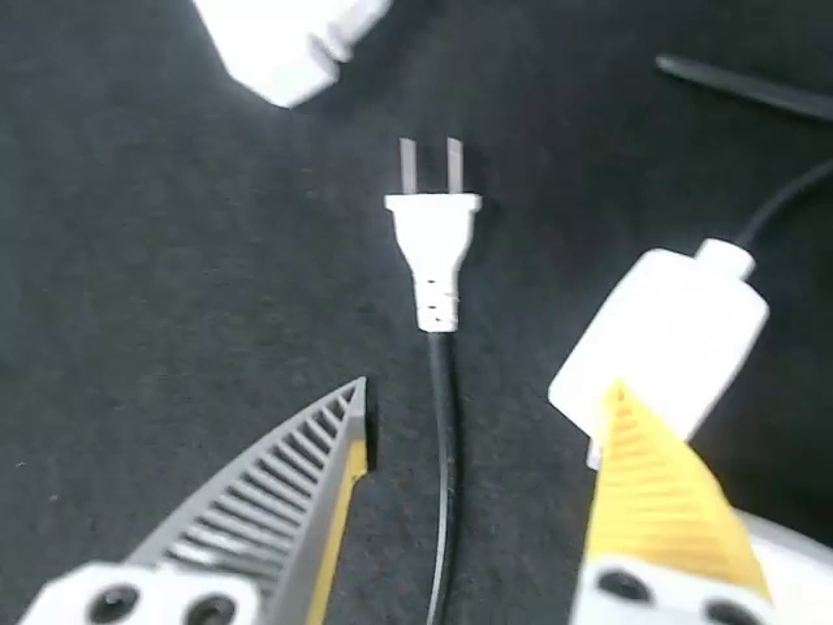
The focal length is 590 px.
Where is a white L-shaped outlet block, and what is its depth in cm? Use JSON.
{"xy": [674, 331], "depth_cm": 14.1}
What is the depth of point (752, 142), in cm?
15.3
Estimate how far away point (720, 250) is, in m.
0.141
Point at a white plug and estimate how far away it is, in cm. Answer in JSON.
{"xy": [432, 222], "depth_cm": 15.9}
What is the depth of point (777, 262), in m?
0.155
